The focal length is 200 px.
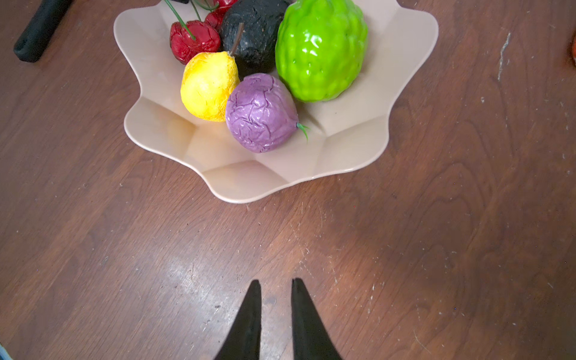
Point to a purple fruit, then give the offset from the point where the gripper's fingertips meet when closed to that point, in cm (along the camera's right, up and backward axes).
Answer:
(260, 113), offset (-1.1, 9.3, -5.4)

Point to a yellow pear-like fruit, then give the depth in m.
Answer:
[207,85], 0.165 m

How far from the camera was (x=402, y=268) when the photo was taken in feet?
0.593

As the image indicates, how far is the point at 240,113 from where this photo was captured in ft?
0.498

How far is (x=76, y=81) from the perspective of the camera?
25.9 cm

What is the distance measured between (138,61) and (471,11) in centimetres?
33.9

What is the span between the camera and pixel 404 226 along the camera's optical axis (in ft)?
0.611

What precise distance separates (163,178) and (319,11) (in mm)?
205

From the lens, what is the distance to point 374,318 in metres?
0.177

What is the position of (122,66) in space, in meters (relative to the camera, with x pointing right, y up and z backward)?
(-0.195, 0.129, -0.255)

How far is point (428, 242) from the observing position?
0.597 ft

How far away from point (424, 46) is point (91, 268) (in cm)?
35.7

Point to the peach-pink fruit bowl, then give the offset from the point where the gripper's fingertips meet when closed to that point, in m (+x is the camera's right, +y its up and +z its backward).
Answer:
(249, 182), offset (-0.020, 0.046, -0.058)

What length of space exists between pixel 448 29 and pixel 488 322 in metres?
0.263

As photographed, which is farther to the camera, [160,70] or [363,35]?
[160,70]

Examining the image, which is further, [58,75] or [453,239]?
[58,75]

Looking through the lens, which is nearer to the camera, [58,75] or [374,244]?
[374,244]

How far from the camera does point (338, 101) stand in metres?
0.187

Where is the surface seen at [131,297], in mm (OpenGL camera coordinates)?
(-146, -115, -204)

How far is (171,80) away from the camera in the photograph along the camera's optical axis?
0.648 ft
